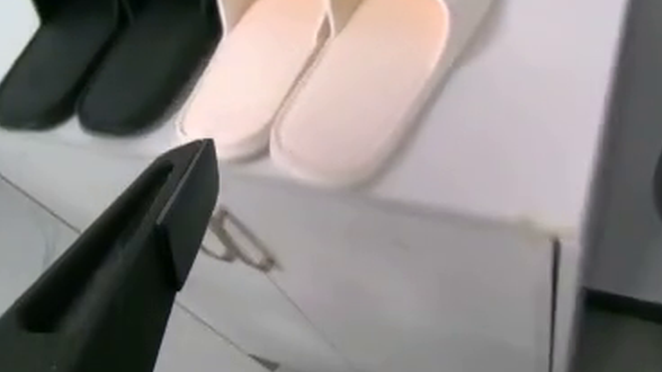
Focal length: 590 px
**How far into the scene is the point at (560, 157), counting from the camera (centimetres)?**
About 33 cm.

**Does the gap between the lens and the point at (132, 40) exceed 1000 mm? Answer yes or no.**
No.

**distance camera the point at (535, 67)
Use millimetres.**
About 369 mm.

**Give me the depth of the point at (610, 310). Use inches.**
About 40 in.

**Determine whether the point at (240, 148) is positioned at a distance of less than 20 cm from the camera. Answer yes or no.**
No.

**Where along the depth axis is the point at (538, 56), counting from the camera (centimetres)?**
About 37 cm.

